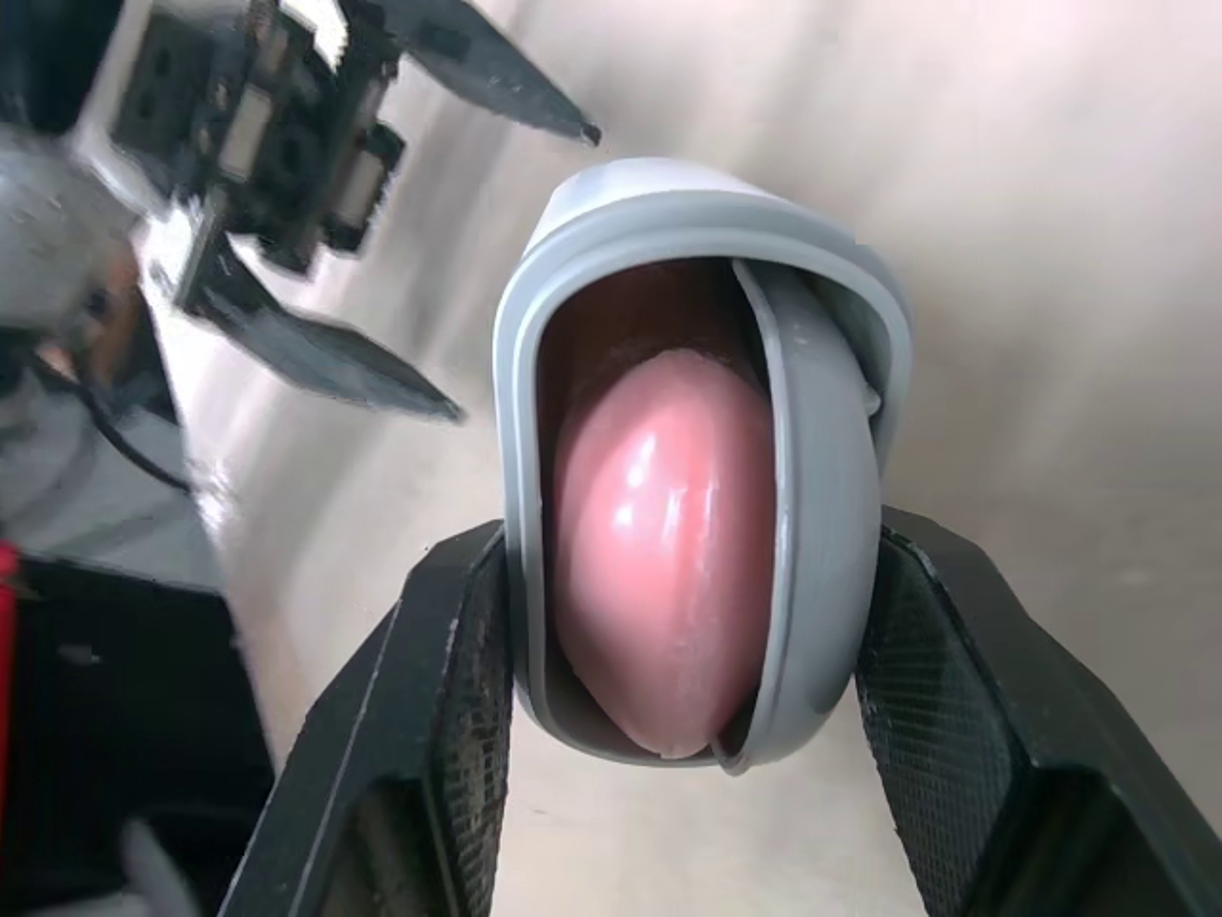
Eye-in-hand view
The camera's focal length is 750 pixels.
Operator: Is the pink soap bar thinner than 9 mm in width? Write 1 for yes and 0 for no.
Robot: 0
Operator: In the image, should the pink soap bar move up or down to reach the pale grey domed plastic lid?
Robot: up
